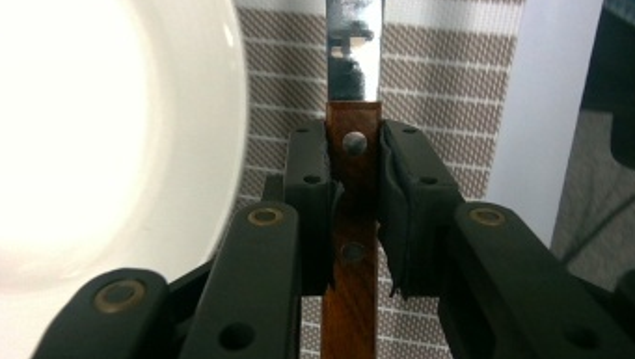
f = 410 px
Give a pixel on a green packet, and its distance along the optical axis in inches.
Can't see any green packet
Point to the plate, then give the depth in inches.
(x=69, y=134), 6.7 inches
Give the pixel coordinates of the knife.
(x=354, y=134)
